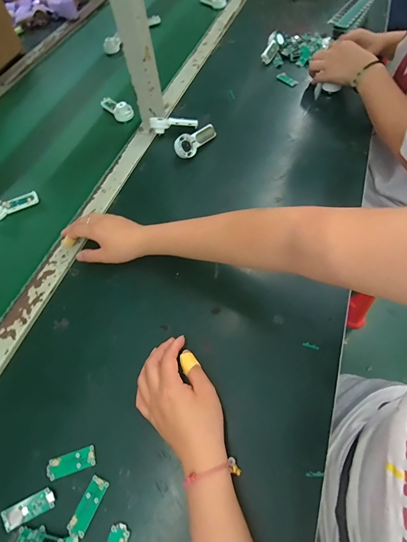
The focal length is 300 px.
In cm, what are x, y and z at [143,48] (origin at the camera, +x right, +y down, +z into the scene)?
(-10.1, -37.5, 51.4)

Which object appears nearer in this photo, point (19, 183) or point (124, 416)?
point (124, 416)

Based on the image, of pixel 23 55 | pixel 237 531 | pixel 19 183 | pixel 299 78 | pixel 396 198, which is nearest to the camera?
pixel 237 531

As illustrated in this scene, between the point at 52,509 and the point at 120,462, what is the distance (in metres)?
0.076

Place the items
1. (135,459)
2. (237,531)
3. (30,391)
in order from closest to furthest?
1. (237,531)
2. (135,459)
3. (30,391)

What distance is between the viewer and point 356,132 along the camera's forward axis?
592 millimetres

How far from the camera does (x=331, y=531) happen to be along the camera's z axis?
0.365 m

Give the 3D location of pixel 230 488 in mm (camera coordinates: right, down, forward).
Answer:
(25, 206, 288)

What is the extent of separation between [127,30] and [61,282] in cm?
41.0

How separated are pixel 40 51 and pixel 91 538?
1.055m

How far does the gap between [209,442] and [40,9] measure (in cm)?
120.3

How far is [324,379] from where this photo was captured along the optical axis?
36.6 cm

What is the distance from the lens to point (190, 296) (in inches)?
16.84

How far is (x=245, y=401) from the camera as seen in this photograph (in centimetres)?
36.5

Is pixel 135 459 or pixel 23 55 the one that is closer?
pixel 135 459

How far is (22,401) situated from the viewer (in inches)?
14.53

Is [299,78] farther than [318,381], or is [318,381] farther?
[299,78]

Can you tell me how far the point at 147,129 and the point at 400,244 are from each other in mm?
528

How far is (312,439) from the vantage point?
0.340 m

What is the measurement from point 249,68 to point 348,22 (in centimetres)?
34.4

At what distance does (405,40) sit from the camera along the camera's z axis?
568mm

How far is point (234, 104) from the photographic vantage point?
0.648 metres

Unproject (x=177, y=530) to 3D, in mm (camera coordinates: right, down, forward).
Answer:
(-26, 256, 301)
